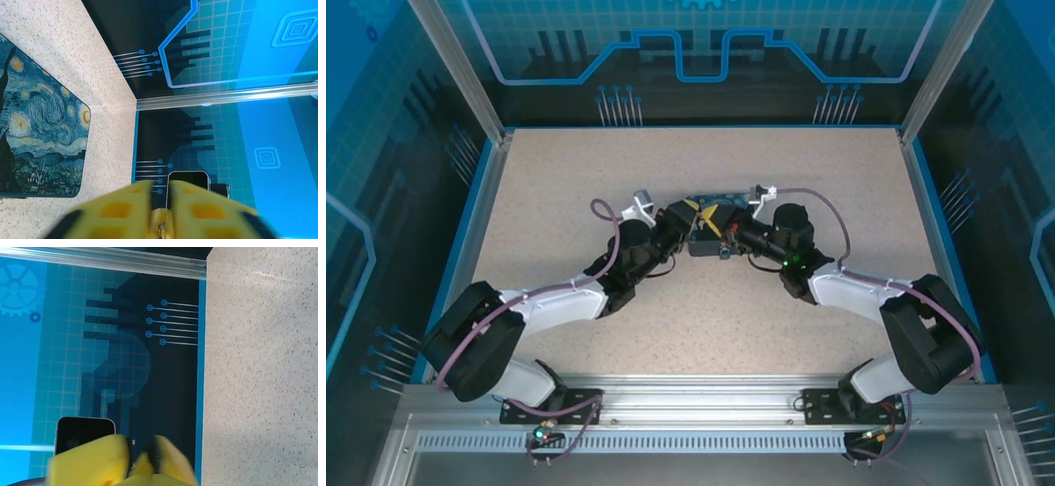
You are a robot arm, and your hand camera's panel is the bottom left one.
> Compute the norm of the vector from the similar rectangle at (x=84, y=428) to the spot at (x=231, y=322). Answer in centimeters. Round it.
Estimated: 42 cm.
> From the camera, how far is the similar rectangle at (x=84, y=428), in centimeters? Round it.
20 cm or so.
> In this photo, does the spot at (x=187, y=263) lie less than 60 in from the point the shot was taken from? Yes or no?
yes
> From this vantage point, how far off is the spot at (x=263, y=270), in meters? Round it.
Roughly 0.45 m from the viewpoint.
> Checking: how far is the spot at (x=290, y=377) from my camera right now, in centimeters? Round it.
The camera is 36 cm from the spot at (x=290, y=377).
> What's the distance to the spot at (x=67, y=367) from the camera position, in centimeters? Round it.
70 cm.
